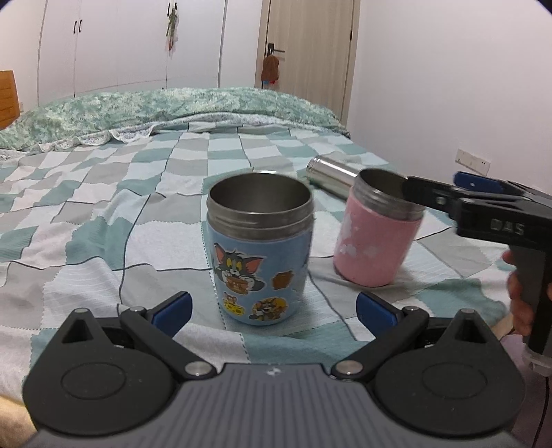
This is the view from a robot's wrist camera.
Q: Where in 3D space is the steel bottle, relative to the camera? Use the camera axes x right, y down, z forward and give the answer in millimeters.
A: [106, -102, 469]
